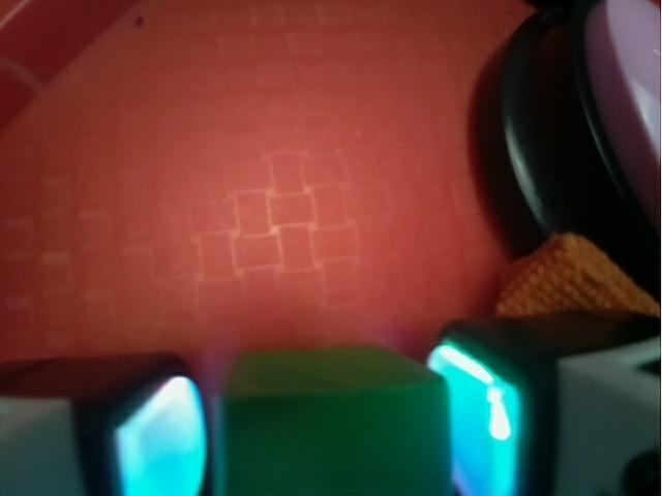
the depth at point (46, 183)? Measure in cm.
Point (46, 183) sits about 6.5 centimetres away.
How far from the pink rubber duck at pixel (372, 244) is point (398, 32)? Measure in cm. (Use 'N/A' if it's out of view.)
N/A
